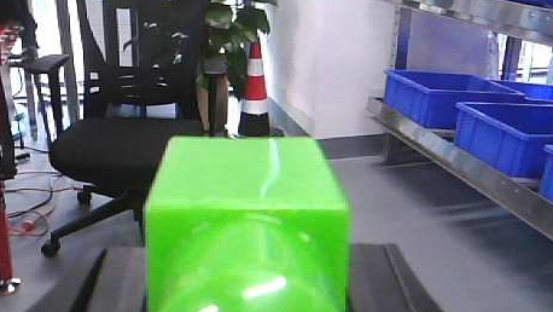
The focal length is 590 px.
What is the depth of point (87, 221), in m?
2.057
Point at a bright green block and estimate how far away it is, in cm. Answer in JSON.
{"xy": [248, 273], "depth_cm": 7.7}
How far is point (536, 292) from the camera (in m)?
1.881
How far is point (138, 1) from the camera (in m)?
2.188
